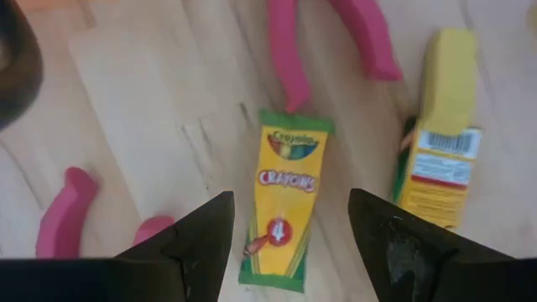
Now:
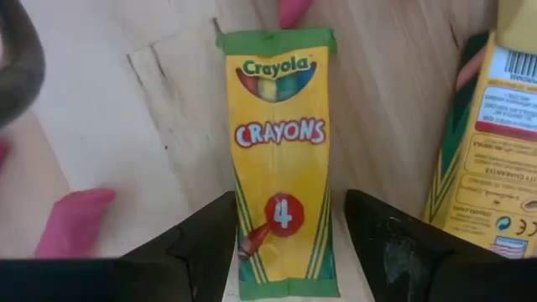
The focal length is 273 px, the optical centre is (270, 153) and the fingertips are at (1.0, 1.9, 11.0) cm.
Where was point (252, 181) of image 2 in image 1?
[263, 206]
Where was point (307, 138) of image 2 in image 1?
[303, 187]
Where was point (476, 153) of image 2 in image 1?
[411, 195]
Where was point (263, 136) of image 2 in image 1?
[276, 180]
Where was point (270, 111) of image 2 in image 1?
[284, 164]
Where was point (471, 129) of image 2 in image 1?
[409, 180]
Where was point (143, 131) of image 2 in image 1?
[192, 177]
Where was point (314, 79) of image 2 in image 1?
[315, 151]
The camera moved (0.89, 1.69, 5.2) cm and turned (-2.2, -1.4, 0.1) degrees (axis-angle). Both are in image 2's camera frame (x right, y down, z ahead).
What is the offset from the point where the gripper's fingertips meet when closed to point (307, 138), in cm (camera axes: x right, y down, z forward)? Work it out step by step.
Same point in image 1: (303, 187)
Lens distortion: small
With the camera's turn undone = (303, 187) rotated by (2.2, 1.4, -0.1) degrees = (310, 176)
Disparity in y = 176 − 138 = 38 px
Pixels from centre = 176 − 153 = 23 px
Depth = (focal length × move down − pixels from centre × move ahead) ÷ disparity = (273 × 1.69 − 23 × 5.2) ÷ 38 = (461.37 − 119.6) ÷ 38 = 341.77 ÷ 38 = 9.0 cm
Right of the camera = (x − centre x) × depth ÷ focal length = (307 − 270) × 9.0 ÷ 273 = 1.2 cm
Down from the camera = (y − centre y) × depth ÷ focal length = (138 − 153) × 9.0 ÷ 273 = -0.5 cm
Offset = (right, down, depth) − fingertips = (1.2, -0.5, 9.0) − (1.0, 1.9, 11.0) = (0.2, -2.4, -2.0) cm
Would closing now pinch that exact spot? no
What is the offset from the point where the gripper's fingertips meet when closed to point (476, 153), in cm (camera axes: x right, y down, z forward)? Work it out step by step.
Same point in image 1: (411, 195)
Lens distortion: small
With the camera's turn undone = (411, 195) rotated by (2.2, 1.4, -0.1) degrees = (419, 185)
Disparity in x = 419 − 476 = -57 px
Pixels from centre = 419 − 270 = 149 px
Depth = (focal length × move right − pixels from centre × move ahead) ÷ disparity = (273 × 0.89 − 149 × 5.2) ÷ (-57) = (242.97 − 774.8) ÷ (-57) = -531.83 ÷ (-57) = 9.3 cm
Right of the camera = (x − centre x) × depth ÷ focal length = (476 − 270) × 9.3 ÷ 273 = 7.0 cm
Down from the camera = (y − centre y) × depth ÷ focal length = (153 − 153) × 9.3 ÷ 273 = 0.0 cm
Offset = (right, down, depth) − fingertips = (7.0, 0.0, 9.3) − (1.0, 1.9, 11.0) = (6.0, -1.9, -1.7) cm
Would closing now pinch that exact spot? no
